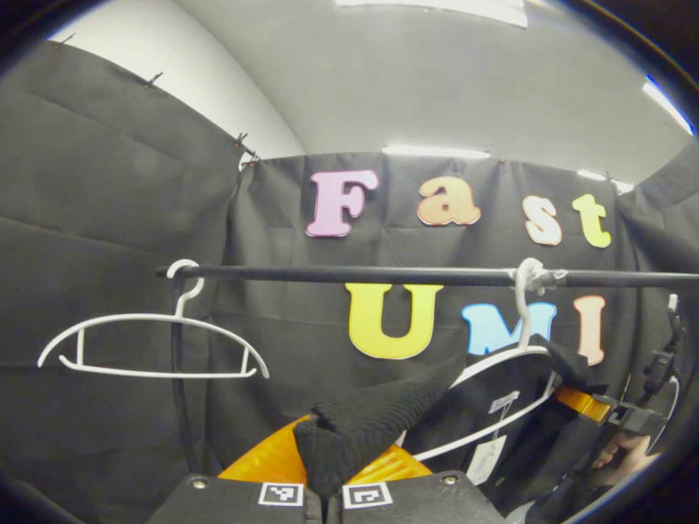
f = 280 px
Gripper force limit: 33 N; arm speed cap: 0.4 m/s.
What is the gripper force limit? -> 33 N
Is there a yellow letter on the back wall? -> Yes, there is.
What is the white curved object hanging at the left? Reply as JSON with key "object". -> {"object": "clothes hanger"}
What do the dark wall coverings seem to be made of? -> They seem to be made of black fabric.
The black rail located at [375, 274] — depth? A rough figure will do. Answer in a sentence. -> Judging by eye, the black rail located at [375, 274] is 27 centimeters from the camera.
